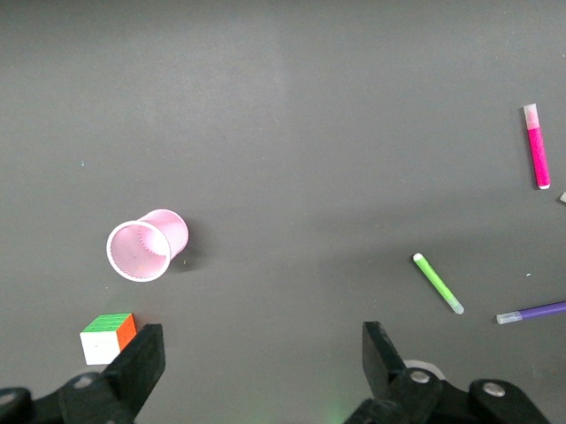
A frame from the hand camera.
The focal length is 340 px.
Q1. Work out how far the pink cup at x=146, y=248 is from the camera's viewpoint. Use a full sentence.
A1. The pink cup at x=146, y=248 lies at roughly 56.4 centimetres from the camera.

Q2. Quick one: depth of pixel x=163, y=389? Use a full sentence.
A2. The camera sees pixel x=163, y=389 at a depth of 64.4 centimetres.

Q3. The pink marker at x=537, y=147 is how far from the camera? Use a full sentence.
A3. Seen from the camera, the pink marker at x=537, y=147 lies at a depth of 51.7 centimetres.

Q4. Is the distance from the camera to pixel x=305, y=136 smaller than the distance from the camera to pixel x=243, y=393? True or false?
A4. true

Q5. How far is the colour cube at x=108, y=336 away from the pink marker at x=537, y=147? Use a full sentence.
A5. The pink marker at x=537, y=147 lies at a distance from the colour cube at x=108, y=336 of about 73.7 centimetres.

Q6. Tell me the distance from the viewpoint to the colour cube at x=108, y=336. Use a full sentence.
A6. The camera sees the colour cube at x=108, y=336 at a depth of 55.2 centimetres.

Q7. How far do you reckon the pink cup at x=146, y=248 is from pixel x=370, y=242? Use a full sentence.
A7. The pink cup at x=146, y=248 and pixel x=370, y=242 sit about 37.1 centimetres from each other.

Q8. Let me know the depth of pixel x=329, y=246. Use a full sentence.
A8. From where the picture was taken, pixel x=329, y=246 is about 57.1 centimetres away.

